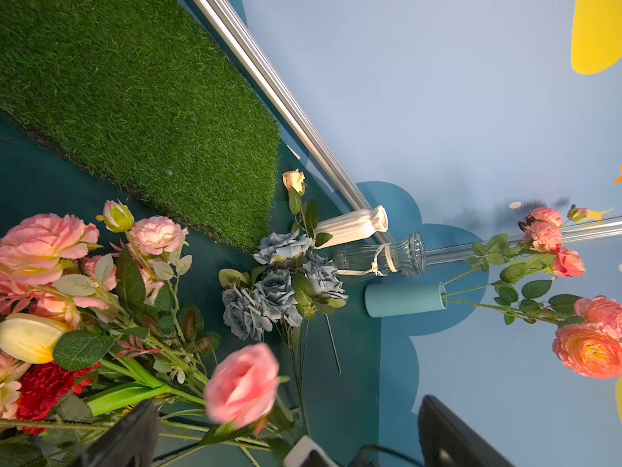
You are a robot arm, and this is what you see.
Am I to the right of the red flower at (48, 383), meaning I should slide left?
Yep
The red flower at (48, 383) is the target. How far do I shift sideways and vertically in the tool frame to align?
19.3 centimeters left, then 9.3 centimeters down
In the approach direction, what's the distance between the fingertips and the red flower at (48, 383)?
8.2 centimeters
